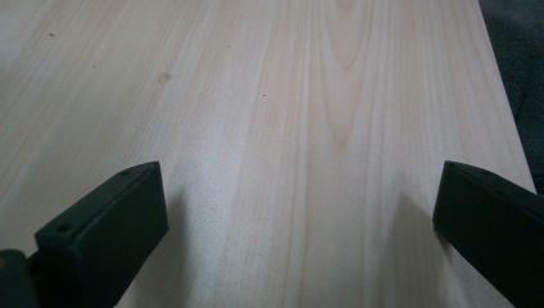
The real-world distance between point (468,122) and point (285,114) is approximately 7.7 cm.
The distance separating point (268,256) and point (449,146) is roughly 8.3 cm.
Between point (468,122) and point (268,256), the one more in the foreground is point (268,256).
